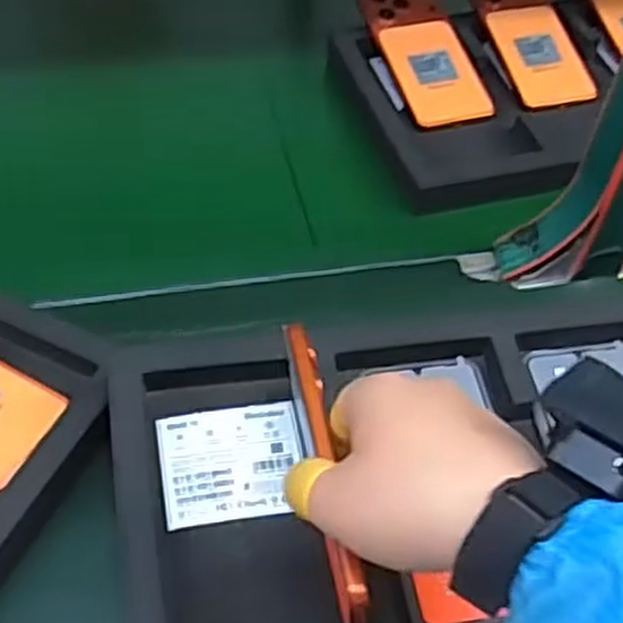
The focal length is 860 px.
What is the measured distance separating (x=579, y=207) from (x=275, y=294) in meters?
0.240

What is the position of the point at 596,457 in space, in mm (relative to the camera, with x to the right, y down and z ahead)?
(107, 55, 319)

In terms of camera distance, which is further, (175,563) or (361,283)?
(361,283)

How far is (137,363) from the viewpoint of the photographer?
527mm

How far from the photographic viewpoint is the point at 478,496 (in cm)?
32.1

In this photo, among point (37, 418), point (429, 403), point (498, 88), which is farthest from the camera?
point (498, 88)

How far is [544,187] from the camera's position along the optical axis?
2.277ft

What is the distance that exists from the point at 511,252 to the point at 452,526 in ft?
1.263

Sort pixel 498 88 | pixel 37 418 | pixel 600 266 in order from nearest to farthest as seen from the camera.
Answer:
pixel 37 418, pixel 600 266, pixel 498 88

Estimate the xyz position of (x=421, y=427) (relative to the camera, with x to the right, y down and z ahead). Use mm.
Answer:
(46, 49, 355)

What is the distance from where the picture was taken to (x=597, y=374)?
0.343 meters

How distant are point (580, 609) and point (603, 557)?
0.064 ft

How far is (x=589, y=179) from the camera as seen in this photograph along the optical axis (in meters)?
0.618

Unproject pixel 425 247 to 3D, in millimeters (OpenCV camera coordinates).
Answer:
(91, -50, 696)

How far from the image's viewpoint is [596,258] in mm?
658

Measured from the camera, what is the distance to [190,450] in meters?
0.503

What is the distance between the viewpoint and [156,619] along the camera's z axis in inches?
16.57

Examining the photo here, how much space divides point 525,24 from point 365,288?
0.337m

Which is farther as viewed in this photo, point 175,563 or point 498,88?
point 498,88

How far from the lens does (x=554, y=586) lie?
29.1 centimetres

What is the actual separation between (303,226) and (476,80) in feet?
0.784

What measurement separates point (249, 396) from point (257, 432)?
3.6cm

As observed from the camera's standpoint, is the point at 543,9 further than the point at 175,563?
Yes
